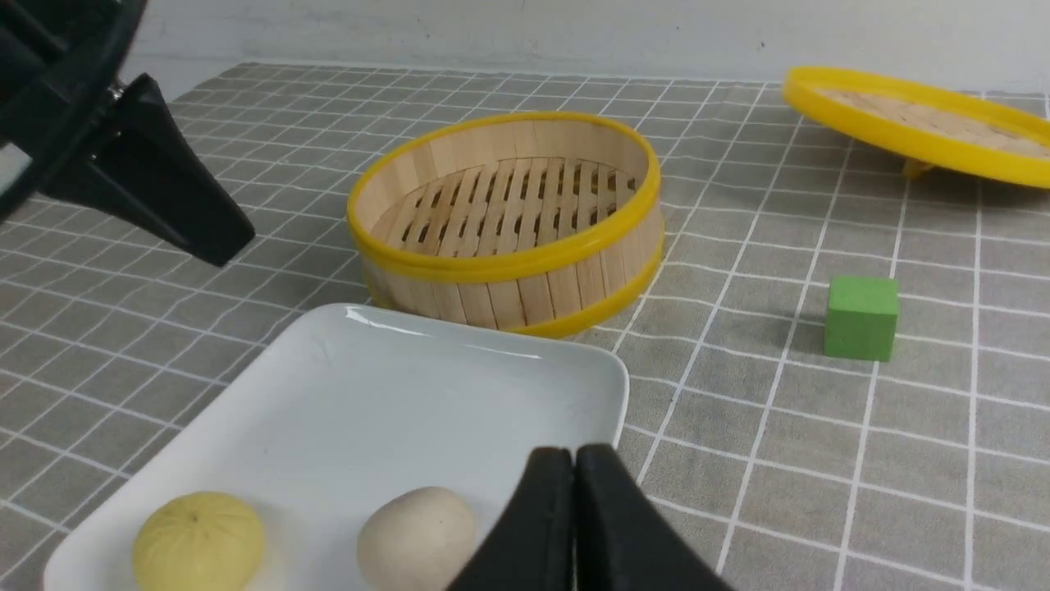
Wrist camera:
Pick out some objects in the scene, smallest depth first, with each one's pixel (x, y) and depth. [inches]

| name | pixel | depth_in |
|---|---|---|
| beige round object | [421, 539] | 11.8 |
| yellow round object | [207, 541] | 12.8 |
| green cube | [863, 312] | 15.9 |
| white plastic tray | [351, 410] | 17.2 |
| round bamboo basket | [546, 224] | 20.9 |
| yellow round object | [930, 126] | 23.4 |

